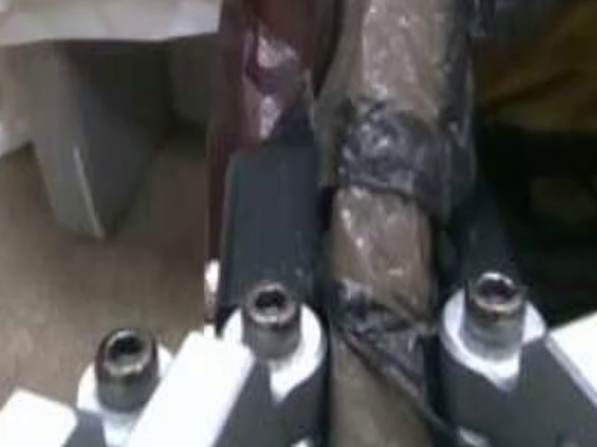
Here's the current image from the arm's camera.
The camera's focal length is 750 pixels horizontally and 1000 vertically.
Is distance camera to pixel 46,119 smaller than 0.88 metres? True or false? True.
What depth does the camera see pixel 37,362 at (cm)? 57.7 centimetres.
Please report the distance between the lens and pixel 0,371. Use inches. 22.5 inches.
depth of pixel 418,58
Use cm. 11.1 centimetres.
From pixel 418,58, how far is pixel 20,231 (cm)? 60.1 centimetres.
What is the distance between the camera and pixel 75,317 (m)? 0.601 metres.
